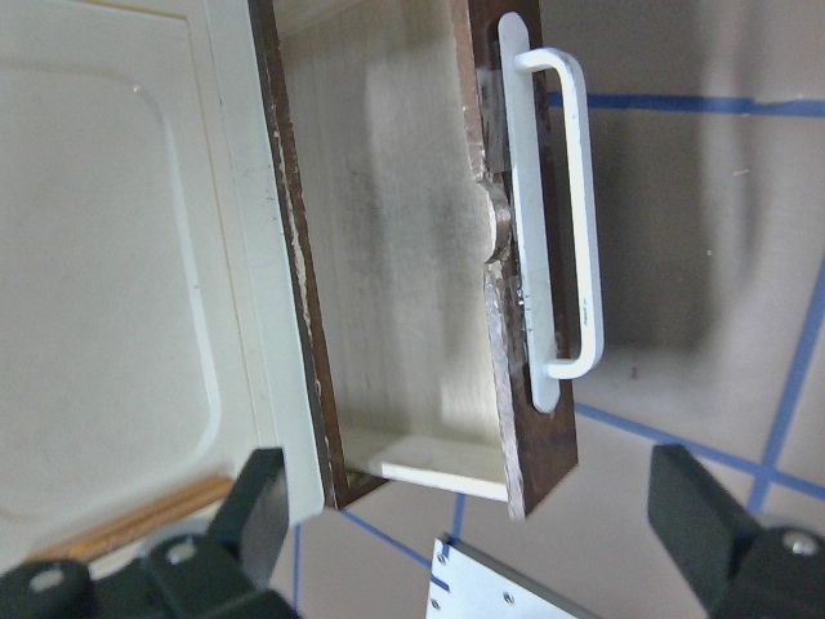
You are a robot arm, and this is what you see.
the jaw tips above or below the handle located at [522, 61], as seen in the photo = below
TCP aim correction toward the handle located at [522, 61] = right 3.3 centimetres and up 12.7 centimetres
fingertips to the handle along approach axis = 16.3 centimetres
